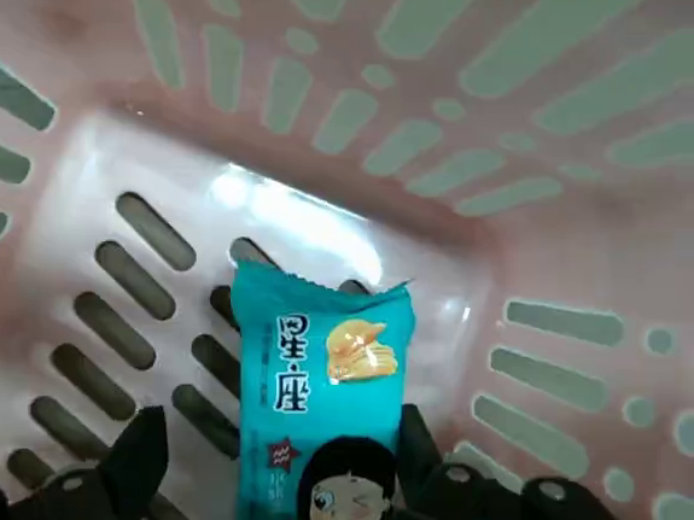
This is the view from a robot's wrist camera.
Which half of the photo should I crop off to remove the part of the pink basket at [550, 237], right or left?
right
If you cut the photo in half but wanted to keep the part of the pink basket at [550, 237], which half would you throw away, right or left?
left
